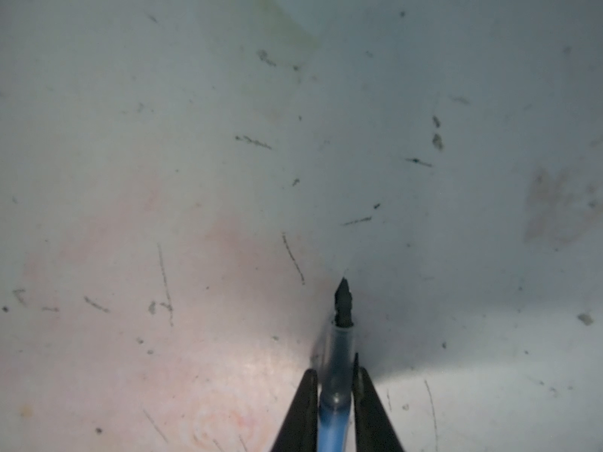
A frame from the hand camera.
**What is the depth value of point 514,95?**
From where the picture was taken, point 514,95 is about 6.6 centimetres away.

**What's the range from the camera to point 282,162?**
From where the picture was taken, point 282,162 is about 8.1 centimetres away.

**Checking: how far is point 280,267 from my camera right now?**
In camera coordinates, point 280,267 has a depth of 8.9 centimetres.

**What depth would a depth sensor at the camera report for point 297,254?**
From the viewpoint of this photo, point 297,254 is 8.7 centimetres away.

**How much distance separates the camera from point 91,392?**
Relative to the camera, point 91,392 sits at a depth of 11.4 centimetres.

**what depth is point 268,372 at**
The distance from the camera to point 268,372 is 9.9 centimetres.

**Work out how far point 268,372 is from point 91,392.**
A straight line from point 268,372 to point 91,392 would be 7.6 centimetres long.

